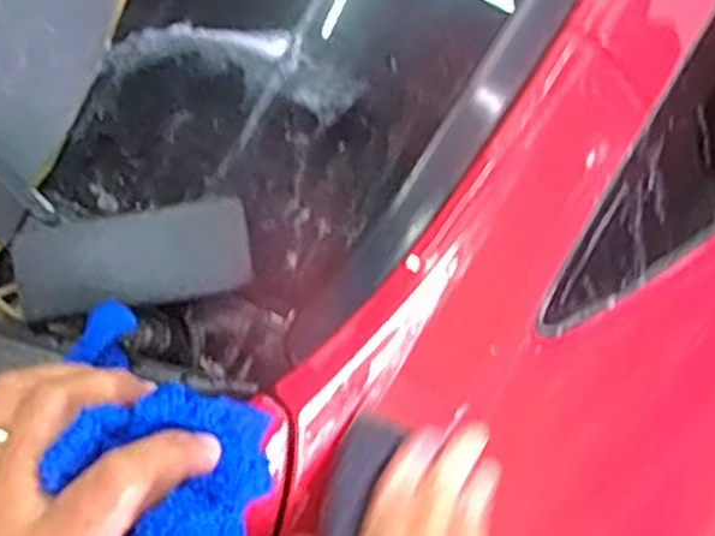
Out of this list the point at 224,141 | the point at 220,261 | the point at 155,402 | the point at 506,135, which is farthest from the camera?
the point at 224,141

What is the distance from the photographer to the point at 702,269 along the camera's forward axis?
50.9cm

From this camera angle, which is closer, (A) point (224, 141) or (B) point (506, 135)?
(B) point (506, 135)

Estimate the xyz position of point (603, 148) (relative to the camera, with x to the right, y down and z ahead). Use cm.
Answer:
(11.5, -5.6, 41.7)

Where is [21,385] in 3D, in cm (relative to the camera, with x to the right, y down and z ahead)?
(-13.1, 4.6, 35.2)

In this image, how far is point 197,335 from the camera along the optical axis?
0.458 meters

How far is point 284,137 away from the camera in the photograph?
47.0 centimetres

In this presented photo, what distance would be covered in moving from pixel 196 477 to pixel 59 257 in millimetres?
149

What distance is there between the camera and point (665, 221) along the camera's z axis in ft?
1.560

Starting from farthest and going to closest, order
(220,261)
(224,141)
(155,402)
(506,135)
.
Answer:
(224,141)
(220,261)
(506,135)
(155,402)

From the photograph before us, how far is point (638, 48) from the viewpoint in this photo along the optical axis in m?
0.417

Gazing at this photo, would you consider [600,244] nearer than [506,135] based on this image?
No

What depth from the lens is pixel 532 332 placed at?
1.425ft

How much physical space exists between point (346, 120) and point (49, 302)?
0.171 metres

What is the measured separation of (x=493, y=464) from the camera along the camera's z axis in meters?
0.434

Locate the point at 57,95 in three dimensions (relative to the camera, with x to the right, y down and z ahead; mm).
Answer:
(-174, -100, 524)

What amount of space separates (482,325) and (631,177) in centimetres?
10.7

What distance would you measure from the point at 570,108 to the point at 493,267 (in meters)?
0.078

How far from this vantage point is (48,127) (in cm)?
52.1

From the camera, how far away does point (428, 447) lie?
0.404 m

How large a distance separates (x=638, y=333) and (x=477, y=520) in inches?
5.47

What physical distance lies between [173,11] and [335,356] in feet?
0.795

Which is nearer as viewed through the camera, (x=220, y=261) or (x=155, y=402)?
(x=155, y=402)
